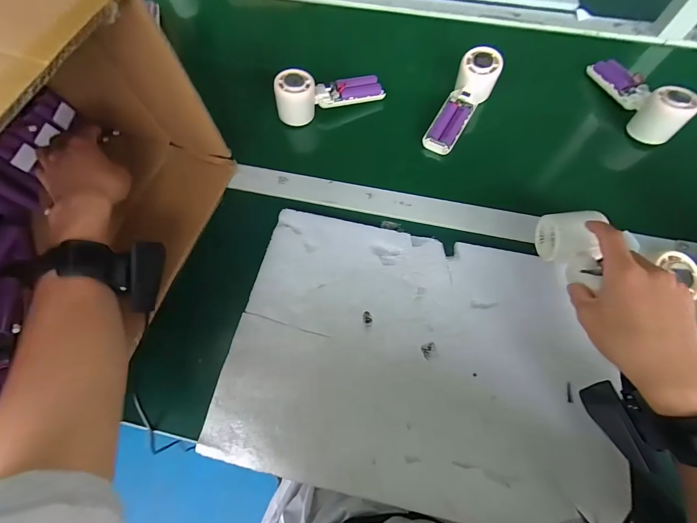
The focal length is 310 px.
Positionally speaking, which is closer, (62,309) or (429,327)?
(62,309)

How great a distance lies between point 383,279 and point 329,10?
0.559 meters

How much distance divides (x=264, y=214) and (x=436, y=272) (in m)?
0.229

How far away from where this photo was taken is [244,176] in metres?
0.433

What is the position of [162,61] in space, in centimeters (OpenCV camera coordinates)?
(-18.2, -19.5, 30.3)

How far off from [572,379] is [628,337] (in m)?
0.091

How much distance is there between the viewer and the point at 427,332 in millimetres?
345

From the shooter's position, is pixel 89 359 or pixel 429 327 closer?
pixel 89 359

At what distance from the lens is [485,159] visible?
0.742m

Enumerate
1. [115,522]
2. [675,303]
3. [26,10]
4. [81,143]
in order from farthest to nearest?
[81,143], [26,10], [675,303], [115,522]

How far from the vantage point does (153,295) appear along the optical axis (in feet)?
1.064

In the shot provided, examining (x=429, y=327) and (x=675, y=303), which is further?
(x=429, y=327)

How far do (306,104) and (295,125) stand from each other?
0.037 meters

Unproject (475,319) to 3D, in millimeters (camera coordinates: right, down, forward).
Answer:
(143, 65, 349)

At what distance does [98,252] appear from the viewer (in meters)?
0.287

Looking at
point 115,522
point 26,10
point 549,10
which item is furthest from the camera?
point 549,10

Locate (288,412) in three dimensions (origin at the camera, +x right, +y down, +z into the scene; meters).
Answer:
(-0.061, 0.154, 0.317)

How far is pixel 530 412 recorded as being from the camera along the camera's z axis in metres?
0.315

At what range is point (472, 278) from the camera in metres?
0.367

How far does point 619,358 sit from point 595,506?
0.148 metres

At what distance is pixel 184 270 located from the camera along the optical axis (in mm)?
374

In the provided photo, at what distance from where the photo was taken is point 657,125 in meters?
0.423

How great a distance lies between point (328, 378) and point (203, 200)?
11.13 inches
